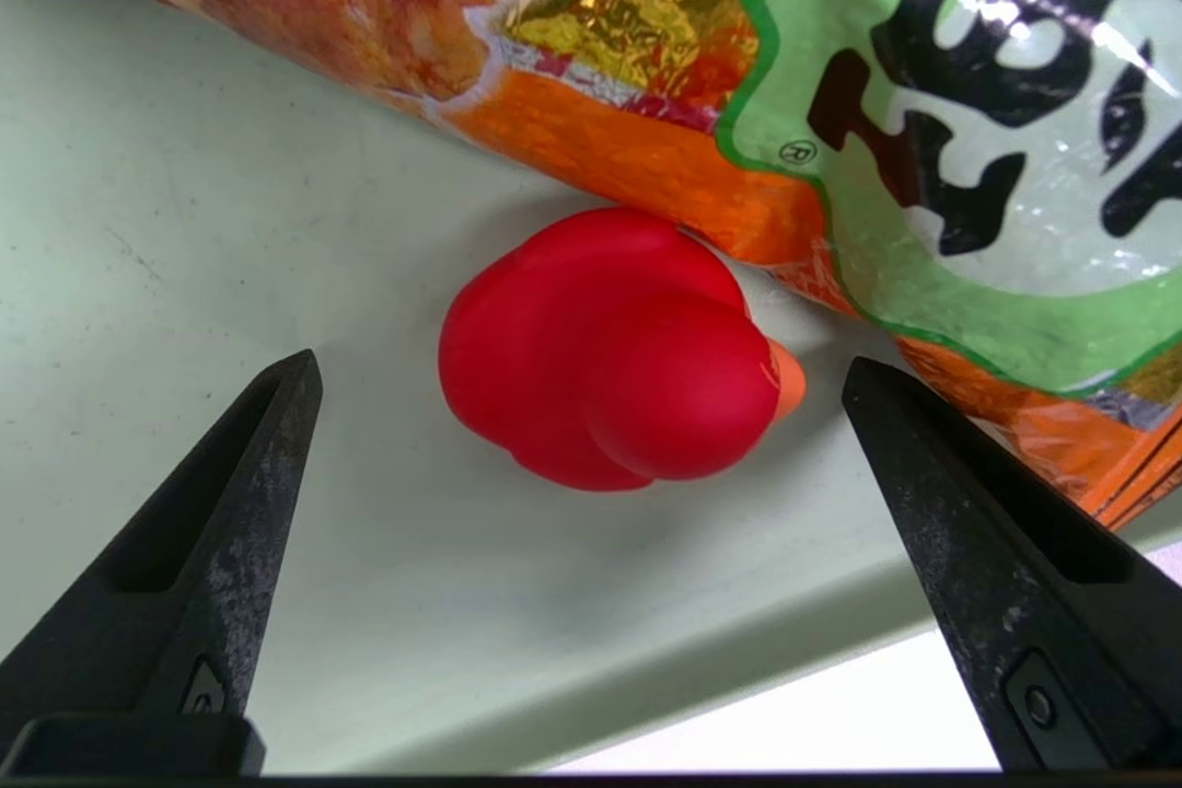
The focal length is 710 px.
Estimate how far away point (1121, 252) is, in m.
0.07
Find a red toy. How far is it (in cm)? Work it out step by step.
Location: (610, 349)
Opposite edges: (520, 246), (692, 478)
Span in pixels = √((692 − 520)² + (478 − 246)²) = 289 px
Real span ≈ 4.2 cm
Distance = focal length × real span / span in pixels = 710 × 4.2 / 289 = 10.3 cm
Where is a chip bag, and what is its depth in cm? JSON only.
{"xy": [920, 175], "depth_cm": 7.0}
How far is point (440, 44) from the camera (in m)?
0.08
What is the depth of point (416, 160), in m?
0.12
